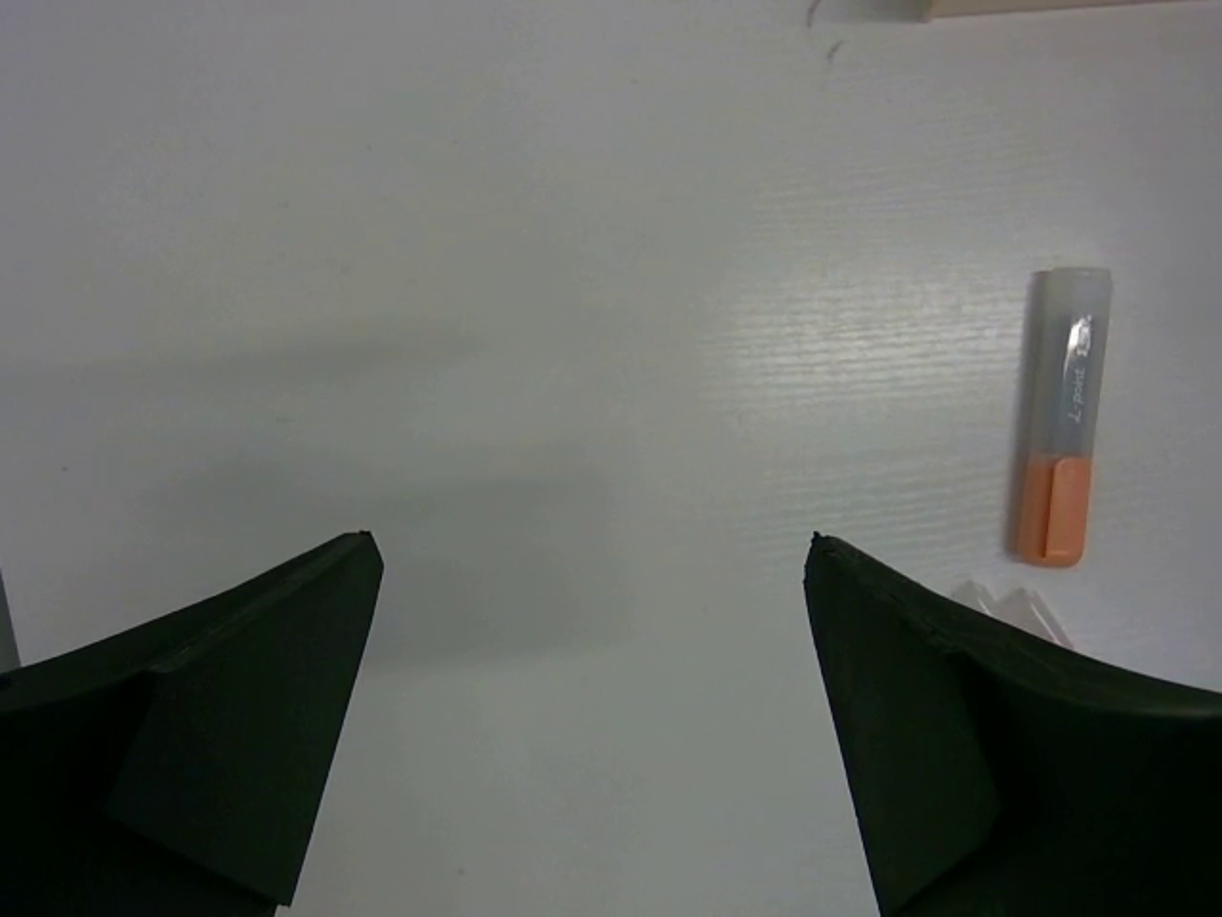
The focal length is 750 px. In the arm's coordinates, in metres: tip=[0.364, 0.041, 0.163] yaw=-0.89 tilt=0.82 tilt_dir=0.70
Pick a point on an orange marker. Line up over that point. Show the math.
Orange marker: pixel (1075, 310)
Where the gripper would land: (605, 486)
Gap right in the image ≈ 0.185 m
Gap up in the image ≈ 0.069 m
Image right, in the arm's axes = (cos(yaw), sin(yaw)) = (cos(-0.89), sin(-0.89)) = (0.629, -0.777)
Image up, in the arm's axes = (-sin(yaw), cos(yaw)) = (0.777, 0.629)
Move = gap right × image right + gap up × image up = 0.185 × (0.629, -0.777) + 0.069 × (0.777, 0.629) = (0.170, -0.100) m
Target = tip + move = (0.364, 0.041) + (0.170, -0.100) = (0.534, -0.059) m
Length of the move = √(0.170² + (-0.100)²) = 0.197 m
Lined up before moving (within 0.02 m)? 0.197 ≥ 0.02, so no
